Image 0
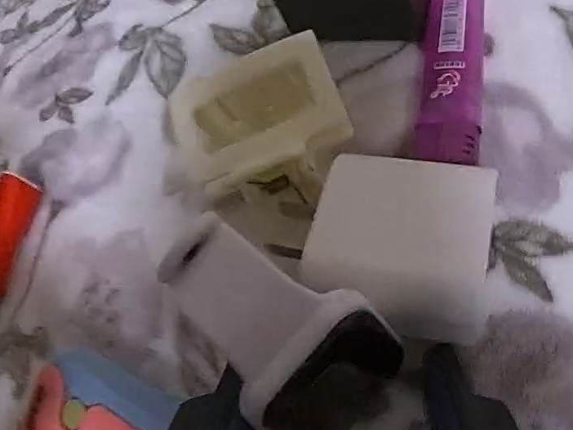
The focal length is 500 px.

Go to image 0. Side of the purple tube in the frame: right.
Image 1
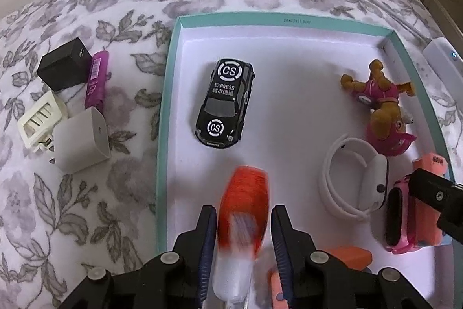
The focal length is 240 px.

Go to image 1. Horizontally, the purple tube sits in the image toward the left.
